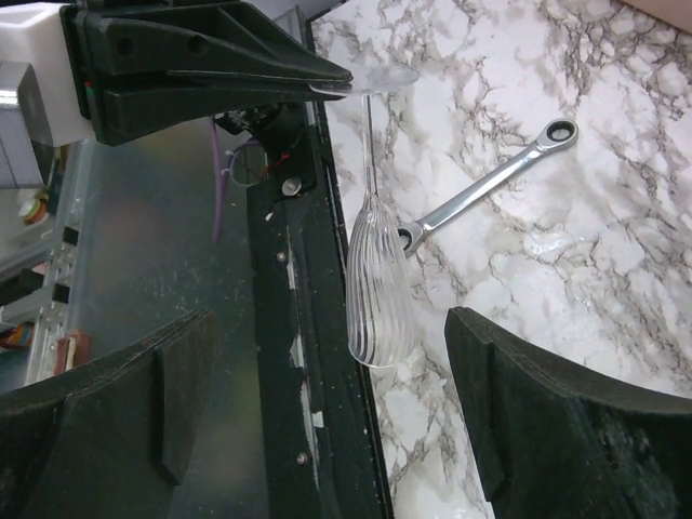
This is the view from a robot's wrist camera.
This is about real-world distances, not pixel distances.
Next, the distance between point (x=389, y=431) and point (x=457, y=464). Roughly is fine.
69 millimetres
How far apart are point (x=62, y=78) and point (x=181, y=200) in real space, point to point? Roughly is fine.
514 millimetres
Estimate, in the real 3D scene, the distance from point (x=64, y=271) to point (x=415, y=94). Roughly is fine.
671 millimetres
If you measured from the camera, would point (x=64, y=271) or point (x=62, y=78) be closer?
point (x=62, y=78)
